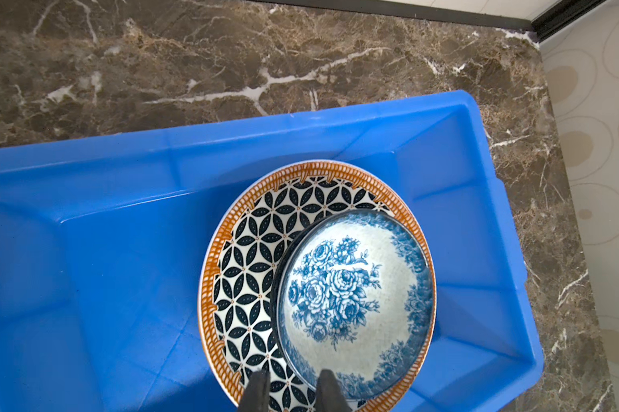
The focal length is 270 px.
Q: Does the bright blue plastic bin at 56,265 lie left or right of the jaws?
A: My answer: left.
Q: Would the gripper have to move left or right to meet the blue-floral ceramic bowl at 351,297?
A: Right!
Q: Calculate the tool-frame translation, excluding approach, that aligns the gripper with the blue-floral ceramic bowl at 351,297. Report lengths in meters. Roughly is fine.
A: The gripper should go 0.05 m to the right and 0.06 m down.
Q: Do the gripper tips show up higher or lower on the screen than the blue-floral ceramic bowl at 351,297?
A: In the photo, the gripper tips appear lower than the blue-floral ceramic bowl at 351,297.
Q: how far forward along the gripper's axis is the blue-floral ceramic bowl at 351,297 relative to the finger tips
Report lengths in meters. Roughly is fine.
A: Still 0.12 m.
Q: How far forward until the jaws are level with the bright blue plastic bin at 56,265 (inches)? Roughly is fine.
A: Close to 4 in.
